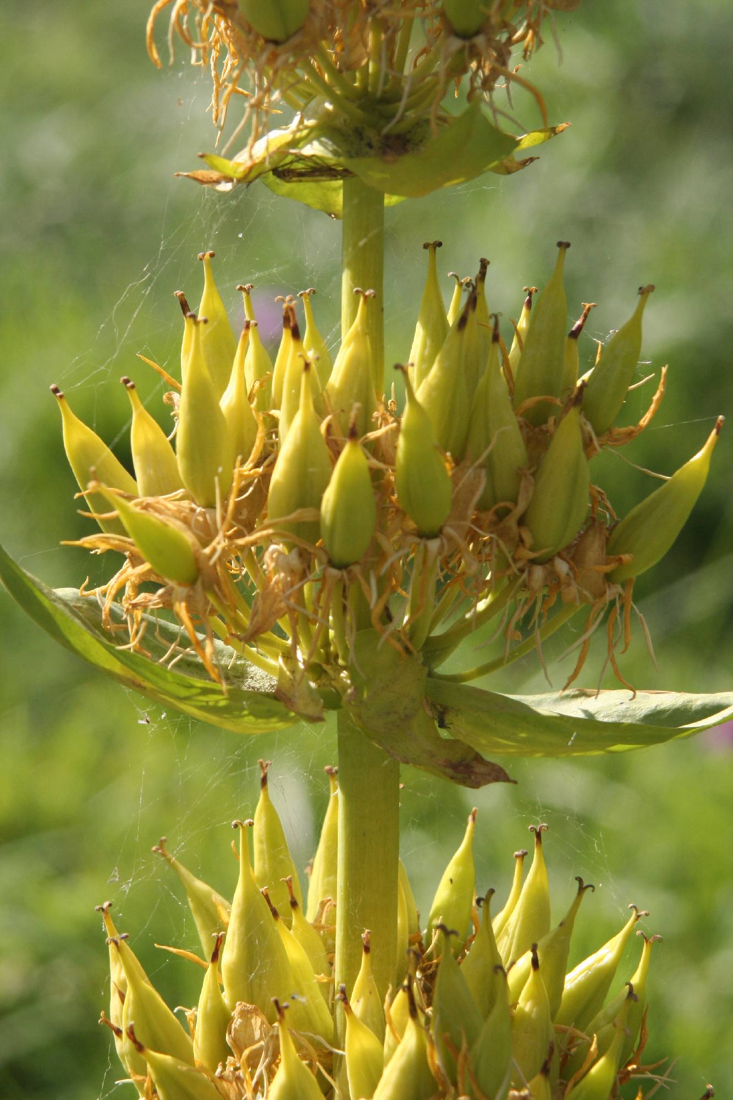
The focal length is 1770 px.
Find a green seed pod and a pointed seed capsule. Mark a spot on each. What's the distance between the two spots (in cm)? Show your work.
Green seed pod: at (496, 434), depth ~ 31.7 cm
Pointed seed capsule: at (545, 346), depth ~ 32.9 cm
Gap across the image ~ 2.0 cm
Depth gap = 32.9 - 31.7 = 1.2 cm
Distance = sqrt(gap across the image**2 + depth gap**2) = sqrt(2.0**2 + 1.2**2) = 2.3 cm
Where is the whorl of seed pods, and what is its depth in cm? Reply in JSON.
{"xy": [382, 483], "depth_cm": 31.8}
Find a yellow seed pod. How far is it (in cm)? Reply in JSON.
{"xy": [203, 430], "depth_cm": 31.8}
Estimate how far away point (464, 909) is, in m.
0.37
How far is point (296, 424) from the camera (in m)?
0.31
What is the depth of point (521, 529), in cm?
32.2
